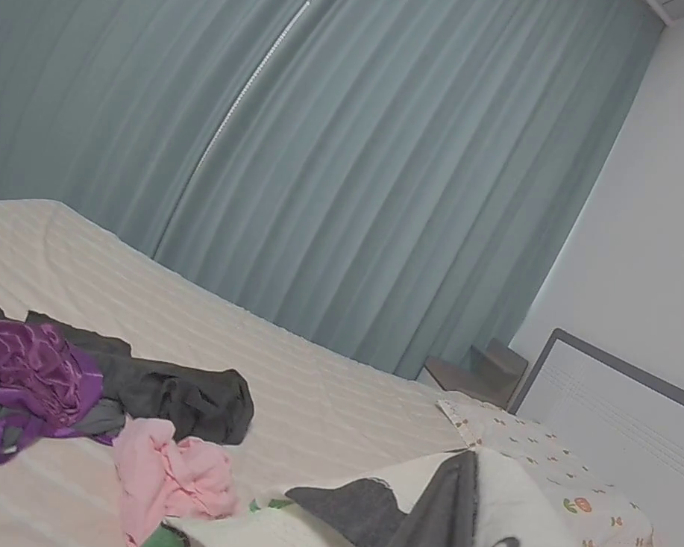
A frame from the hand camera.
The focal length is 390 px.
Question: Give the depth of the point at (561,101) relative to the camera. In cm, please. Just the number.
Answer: 157.6

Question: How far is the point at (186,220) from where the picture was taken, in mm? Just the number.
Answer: 1584

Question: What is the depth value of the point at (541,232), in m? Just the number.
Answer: 1.700

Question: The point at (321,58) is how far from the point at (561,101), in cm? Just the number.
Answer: 115.9

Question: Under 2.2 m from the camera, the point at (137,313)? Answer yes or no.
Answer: yes

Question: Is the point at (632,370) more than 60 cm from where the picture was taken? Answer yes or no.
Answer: yes

